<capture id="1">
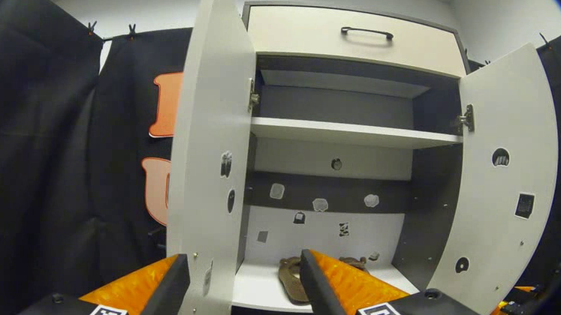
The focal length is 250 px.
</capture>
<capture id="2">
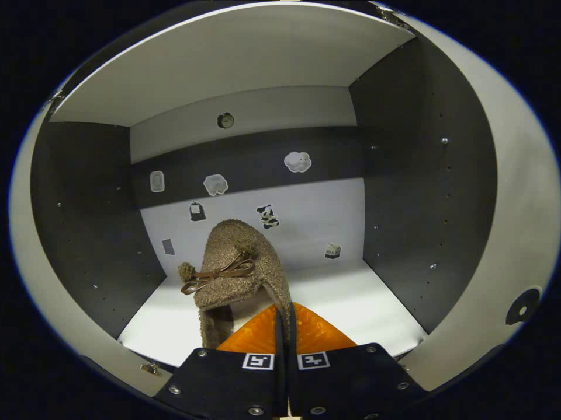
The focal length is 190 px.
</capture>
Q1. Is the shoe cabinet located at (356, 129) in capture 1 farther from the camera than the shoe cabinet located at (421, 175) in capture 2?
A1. yep

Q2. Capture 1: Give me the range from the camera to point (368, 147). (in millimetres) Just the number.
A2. 744

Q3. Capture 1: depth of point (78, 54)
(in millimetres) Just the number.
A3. 706

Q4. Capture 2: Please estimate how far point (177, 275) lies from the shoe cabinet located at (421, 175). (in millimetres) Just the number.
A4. 549

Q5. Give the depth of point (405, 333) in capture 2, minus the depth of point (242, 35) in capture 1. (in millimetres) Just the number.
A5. -158

